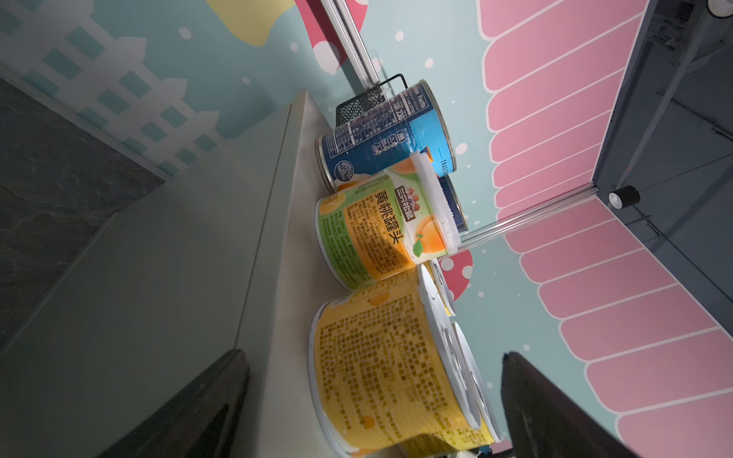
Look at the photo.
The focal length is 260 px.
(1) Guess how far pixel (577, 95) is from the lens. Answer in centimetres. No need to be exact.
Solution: Approximately 59 centimetres
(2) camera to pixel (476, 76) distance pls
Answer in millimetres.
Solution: Approximately 511 millimetres
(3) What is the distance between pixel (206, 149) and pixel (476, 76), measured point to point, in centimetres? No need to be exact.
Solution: Approximately 55 centimetres
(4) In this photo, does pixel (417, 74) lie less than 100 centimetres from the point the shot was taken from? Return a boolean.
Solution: True
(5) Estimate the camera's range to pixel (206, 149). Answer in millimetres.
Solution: Approximately 503 millimetres
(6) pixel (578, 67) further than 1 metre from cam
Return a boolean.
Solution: False
